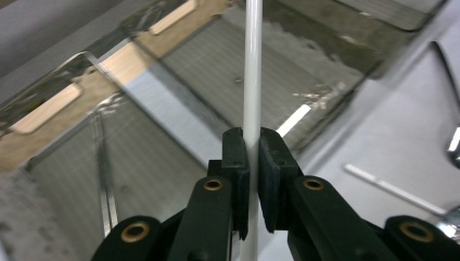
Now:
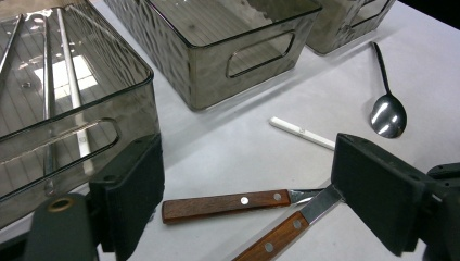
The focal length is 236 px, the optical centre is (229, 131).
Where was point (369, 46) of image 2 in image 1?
[429, 50]
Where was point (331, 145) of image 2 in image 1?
[408, 197]
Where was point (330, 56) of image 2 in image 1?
[387, 76]
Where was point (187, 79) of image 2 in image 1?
hidden
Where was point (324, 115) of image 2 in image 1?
[395, 158]
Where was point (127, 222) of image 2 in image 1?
on the gripper
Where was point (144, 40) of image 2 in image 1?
[205, 120]
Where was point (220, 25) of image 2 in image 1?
[264, 69]
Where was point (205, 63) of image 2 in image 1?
hidden
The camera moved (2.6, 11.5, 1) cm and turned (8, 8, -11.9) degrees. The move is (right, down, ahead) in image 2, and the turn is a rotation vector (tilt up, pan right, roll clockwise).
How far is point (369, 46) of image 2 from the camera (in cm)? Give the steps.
Same point in image 1: (429, 50)
Lens distortion: small
With the camera's turn undone = (429, 50) rotated by (-8, -8, 11.9) degrees = (382, 125)
Parallax in y = 125 - 46 = 79 px
Pixels from centre = 125 - 131 = -6 px
Depth = (focal length * move down - pixels from centre * move ahead) / parallax = (236 * 11.5 - (-6) * 1) / 79 = (2714 - (-6)) / 79 = 2720 / 79 = 34.4 cm
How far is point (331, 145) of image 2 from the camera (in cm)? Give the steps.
Same point in image 1: (408, 197)
Lens distortion: small
With the camera's turn undone = (408, 197) rotated by (-8, -8, 11.9) degrees = (350, 258)
Parallax in y = 258 - 145 = 113 px
Pixels from centre = 258 - 131 = 127 px
Depth = (focal length * move down - pixels from centre * move ahead) / parallax = (236 * 11.5 - 127 * 1) / 113 = (2714 - 127) / 113 = 2587 / 113 = 22.9 cm
